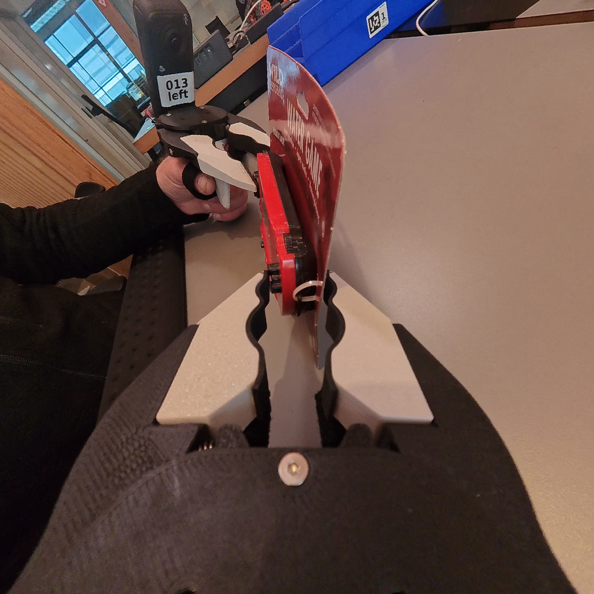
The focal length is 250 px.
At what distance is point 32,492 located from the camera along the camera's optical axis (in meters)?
0.228

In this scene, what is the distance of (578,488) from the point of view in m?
0.100

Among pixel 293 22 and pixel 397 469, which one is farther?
pixel 293 22

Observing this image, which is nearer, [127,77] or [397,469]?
[397,469]

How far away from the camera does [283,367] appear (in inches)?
7.64

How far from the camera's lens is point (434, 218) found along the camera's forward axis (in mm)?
202

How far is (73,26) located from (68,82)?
853mm

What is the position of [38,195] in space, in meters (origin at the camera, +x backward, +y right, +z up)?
(-0.604, -0.627, 0.246)

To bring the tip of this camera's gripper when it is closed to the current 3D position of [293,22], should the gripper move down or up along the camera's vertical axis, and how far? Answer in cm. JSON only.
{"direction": "up", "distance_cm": 60.0}

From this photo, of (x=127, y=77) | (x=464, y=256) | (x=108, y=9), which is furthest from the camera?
(x=127, y=77)

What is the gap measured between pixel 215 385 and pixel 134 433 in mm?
20

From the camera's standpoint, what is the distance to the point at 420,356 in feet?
0.262

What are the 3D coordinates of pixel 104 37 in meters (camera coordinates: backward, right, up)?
(-4.223, -3.264, 4.401)

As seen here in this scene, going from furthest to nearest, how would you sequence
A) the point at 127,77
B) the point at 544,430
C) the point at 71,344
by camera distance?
1. the point at 127,77
2. the point at 71,344
3. the point at 544,430

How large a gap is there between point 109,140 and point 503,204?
5829 mm

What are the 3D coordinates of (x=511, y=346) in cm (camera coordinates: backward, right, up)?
(-13.4, 11.6, -2.7)

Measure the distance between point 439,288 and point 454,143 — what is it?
16.5cm

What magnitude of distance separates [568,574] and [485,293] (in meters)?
0.123

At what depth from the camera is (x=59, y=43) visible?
414.5cm

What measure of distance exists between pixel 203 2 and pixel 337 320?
6.907 m

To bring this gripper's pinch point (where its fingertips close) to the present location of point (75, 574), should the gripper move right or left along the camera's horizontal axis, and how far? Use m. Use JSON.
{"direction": "left", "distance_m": 0.034}

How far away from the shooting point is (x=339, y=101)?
42.1 centimetres

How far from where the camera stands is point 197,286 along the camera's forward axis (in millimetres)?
318

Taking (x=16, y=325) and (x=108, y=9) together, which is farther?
(x=108, y=9)

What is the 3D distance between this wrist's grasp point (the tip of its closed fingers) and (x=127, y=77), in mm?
6501

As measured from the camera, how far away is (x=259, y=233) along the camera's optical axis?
31.4 centimetres

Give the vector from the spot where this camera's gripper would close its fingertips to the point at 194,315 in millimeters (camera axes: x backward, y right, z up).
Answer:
(-133, -118, -36)
